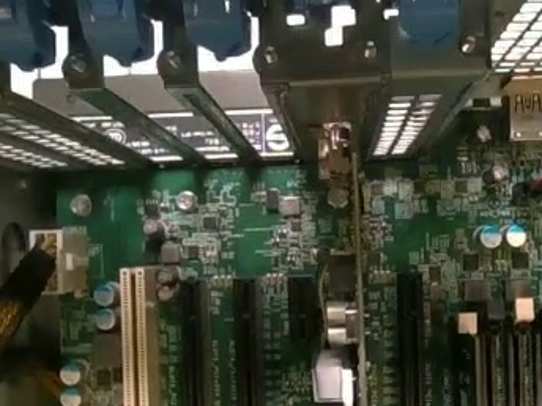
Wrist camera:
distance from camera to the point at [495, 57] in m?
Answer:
roughly 0.182 meters
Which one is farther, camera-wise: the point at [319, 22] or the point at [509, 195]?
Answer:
the point at [509, 195]
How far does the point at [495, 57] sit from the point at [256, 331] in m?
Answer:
roughly 0.125 meters
